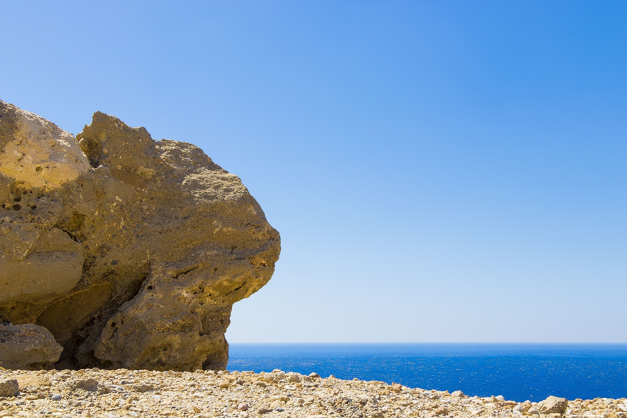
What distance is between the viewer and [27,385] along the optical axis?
5.71 metres

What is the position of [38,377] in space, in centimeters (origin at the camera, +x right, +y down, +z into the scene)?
(-345, 212, 606)

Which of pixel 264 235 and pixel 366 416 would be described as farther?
pixel 264 235

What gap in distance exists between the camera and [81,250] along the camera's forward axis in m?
9.93

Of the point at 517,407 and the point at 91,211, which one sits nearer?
the point at 517,407

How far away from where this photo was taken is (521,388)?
48.1 meters

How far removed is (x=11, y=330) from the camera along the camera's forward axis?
843 cm

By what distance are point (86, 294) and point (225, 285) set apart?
10.2 ft

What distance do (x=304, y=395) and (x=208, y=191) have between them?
249 inches

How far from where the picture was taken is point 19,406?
492 centimetres

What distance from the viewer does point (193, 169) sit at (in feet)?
39.0

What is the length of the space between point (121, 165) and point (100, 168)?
0.50m

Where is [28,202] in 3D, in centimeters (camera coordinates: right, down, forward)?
(-545, -13, 920)

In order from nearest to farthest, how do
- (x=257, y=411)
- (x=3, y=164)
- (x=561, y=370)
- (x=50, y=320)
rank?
(x=257, y=411)
(x=3, y=164)
(x=50, y=320)
(x=561, y=370)

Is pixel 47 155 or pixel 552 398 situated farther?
pixel 47 155

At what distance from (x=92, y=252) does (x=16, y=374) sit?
415cm

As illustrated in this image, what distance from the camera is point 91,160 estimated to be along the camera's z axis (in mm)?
10742

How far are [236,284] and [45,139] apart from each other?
16.0 ft

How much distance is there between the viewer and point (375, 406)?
5.76 metres

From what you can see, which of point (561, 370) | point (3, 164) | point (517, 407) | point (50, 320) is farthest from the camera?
point (561, 370)

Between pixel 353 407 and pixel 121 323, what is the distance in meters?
6.13

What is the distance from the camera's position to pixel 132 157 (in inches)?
430

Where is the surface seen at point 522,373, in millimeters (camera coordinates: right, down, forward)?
(30988, 24340, 71500)
